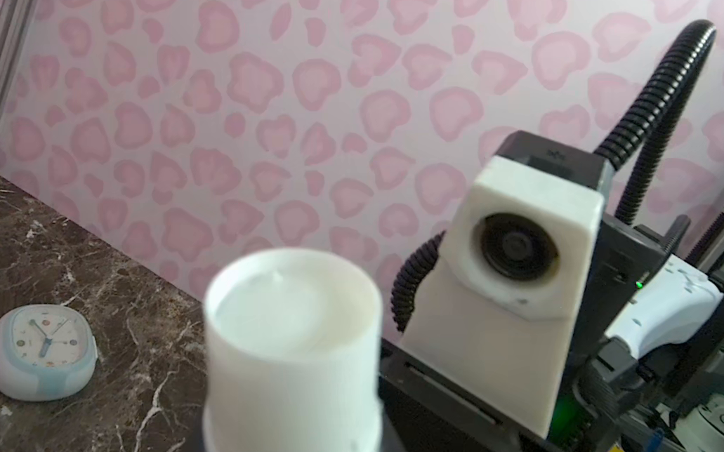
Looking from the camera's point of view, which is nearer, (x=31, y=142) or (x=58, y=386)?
(x=58, y=386)

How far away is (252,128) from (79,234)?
11.83 inches

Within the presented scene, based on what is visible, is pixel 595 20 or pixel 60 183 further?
pixel 60 183

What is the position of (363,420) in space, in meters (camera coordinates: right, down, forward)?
(-0.001, 0.023, 0.066)

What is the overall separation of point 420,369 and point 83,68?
73.0 cm

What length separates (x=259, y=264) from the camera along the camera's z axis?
6.6 centimetres

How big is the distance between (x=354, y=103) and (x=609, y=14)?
344mm

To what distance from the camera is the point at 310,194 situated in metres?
0.726

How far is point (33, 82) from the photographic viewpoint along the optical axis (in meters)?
0.674

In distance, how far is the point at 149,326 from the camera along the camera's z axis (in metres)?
0.611

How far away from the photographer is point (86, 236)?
668 mm

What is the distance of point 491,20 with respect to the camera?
0.642m

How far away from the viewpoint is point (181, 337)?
2.072 ft

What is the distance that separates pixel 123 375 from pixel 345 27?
50.5cm

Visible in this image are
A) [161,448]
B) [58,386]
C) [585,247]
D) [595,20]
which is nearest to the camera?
[585,247]

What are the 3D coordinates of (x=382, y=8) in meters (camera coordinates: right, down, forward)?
(0.027, -0.284, 0.638)

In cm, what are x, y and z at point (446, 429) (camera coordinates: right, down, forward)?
(2.2, 5.3, 14.9)

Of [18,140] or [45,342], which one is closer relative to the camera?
[45,342]

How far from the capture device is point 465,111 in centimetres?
68.2

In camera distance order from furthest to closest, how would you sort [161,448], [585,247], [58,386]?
[161,448]
[58,386]
[585,247]

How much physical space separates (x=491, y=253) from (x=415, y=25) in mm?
567

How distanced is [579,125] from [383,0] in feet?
1.018

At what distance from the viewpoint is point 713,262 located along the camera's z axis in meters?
0.696
